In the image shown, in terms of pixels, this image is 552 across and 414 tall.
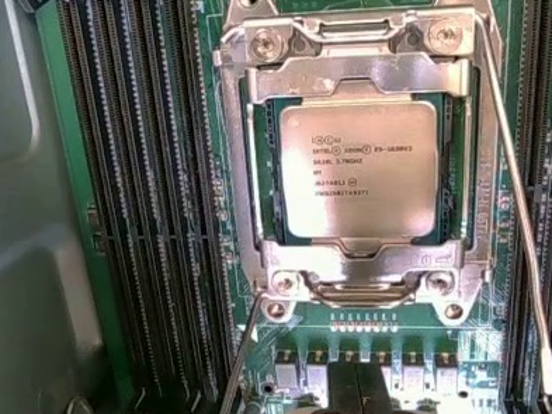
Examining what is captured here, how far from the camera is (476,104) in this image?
147mm

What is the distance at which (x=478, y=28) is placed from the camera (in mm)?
142

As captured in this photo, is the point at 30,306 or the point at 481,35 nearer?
the point at 481,35

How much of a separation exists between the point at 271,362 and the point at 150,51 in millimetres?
108

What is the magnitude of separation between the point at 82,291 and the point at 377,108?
117mm

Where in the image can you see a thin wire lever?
(527, 235)

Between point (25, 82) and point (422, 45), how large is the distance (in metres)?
0.112

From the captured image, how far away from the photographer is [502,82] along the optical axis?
0.146 meters

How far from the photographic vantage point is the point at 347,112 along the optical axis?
0.150 m

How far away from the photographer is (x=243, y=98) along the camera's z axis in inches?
6.29

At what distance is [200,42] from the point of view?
159 mm

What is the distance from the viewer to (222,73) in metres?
0.159

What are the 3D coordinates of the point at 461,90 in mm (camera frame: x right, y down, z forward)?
(49, -31, 143)

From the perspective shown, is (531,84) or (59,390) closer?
(531,84)

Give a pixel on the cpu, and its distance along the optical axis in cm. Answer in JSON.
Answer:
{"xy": [357, 170], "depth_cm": 15.4}

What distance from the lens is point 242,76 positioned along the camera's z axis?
15.7cm

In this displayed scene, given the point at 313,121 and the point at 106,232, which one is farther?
the point at 106,232

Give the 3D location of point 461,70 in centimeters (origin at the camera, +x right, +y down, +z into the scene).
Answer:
(4.8, -3.5, 14.2)

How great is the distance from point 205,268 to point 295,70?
2.71 inches

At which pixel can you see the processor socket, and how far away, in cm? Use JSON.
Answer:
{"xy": [347, 73], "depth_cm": 14.7}
